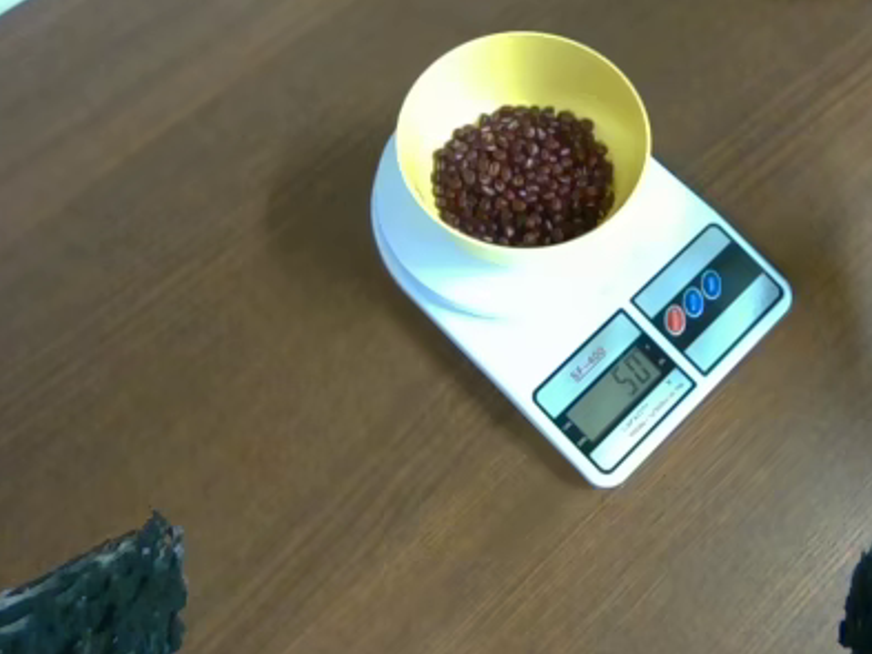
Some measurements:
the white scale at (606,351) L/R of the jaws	right
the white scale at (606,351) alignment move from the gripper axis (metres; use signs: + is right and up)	(0.041, -0.105)
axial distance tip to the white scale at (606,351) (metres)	0.256
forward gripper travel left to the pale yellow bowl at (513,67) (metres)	0.321
